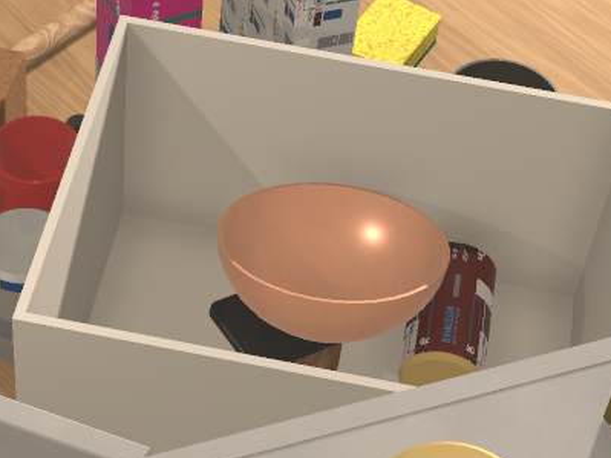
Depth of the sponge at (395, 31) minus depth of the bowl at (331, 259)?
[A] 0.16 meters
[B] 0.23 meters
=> [B] 0.23 meters
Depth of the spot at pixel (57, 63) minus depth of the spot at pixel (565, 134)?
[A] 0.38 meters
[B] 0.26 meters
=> [B] 0.26 meters
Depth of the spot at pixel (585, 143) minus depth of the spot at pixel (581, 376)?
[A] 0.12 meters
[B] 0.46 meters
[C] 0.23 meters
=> [B] 0.46 meters
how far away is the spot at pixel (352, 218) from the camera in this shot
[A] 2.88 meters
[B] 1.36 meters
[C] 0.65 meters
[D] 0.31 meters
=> [B] 1.36 meters
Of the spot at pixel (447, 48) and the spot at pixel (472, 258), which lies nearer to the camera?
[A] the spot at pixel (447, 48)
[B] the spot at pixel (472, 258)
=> [B] the spot at pixel (472, 258)
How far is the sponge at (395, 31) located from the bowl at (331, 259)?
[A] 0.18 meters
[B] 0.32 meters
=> [B] 0.32 meters
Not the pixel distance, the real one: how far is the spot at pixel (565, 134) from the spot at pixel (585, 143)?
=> 0.02 meters
